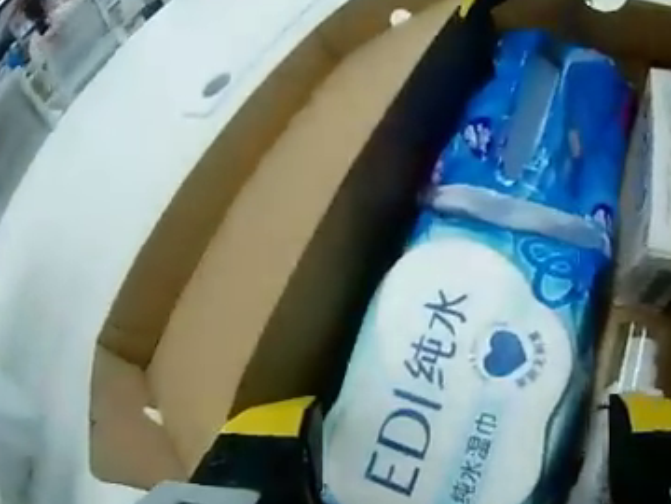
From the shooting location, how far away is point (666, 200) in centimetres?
11.3

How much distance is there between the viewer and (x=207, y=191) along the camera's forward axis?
0.875 feet

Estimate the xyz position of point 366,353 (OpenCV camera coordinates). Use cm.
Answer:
(1.0, 3.7, 14.1)

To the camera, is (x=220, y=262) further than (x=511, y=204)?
Yes

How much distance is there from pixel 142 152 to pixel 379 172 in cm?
36.1

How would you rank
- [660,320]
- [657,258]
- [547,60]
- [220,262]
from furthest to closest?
[220,262] → [547,60] → [660,320] → [657,258]

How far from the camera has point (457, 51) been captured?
0.611ft

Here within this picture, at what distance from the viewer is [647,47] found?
15.2cm

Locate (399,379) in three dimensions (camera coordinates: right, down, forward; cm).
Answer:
(2.0, 4.4, 13.0)

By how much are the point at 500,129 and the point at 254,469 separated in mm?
164

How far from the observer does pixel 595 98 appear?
16.2cm

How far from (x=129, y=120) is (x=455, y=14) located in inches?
18.39

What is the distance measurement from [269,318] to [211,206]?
162 mm

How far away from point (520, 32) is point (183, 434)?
0.278 metres

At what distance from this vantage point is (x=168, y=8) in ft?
2.464

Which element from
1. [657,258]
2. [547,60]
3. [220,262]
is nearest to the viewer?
[657,258]

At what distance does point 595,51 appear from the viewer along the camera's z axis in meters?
0.171

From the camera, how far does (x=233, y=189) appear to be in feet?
0.914

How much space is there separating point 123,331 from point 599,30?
1.145ft

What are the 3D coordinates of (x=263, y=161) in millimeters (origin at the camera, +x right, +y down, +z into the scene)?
(-55, -65, 286)

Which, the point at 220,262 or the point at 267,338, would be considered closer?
the point at 267,338

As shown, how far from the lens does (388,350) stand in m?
0.136

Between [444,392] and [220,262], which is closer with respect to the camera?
[444,392]
